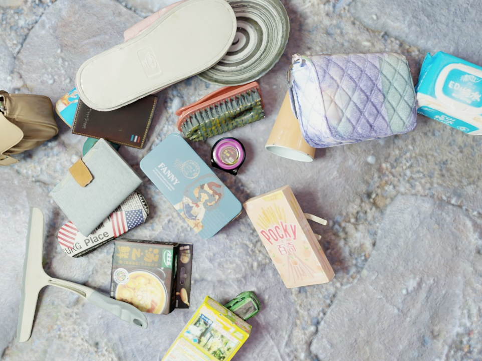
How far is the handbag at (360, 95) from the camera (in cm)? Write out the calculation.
Edge pixels: (287, 95), (415, 95)
True size ≈ 19.0 cm
Apparent size = 415 - 287 = 128 px
Focal length ≈ 460 px
Distance from the camera = focal length * true size / apparent size = 460 * 19.0 / 128 = 68.3 cm
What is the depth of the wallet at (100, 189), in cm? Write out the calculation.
Edge pixels: (65, 215), (123, 158)
True size ≈ 13.0 cm
Apparent size = sqrt((123 - 65)^2 + (215 - 158)^2) = 81 px
Distance from the camera = focal length * true size / apparent size = 460 * 13.0 / 81 = 73.8 cm
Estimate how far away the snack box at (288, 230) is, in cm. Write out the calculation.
Edge pixels: (272, 190), (322, 283)
True size ≈ 16.4 cm
Apparent size = sqrt((322 - 272)^2 + (283 - 190)^2) = 106 px
Distance from the camera = focal length * true size / apparent size = 460 * 16.4 / 106 = 71.2 cm
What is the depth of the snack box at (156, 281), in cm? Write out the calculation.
Edge pixels: (110, 276), (191, 276)
True size ≈ 13.3 cm
Apparent size = 191 - 110 = 81 px
Distance from the camera = focal length * true size / apparent size = 460 * 13.3 / 81 = 75.5 cm
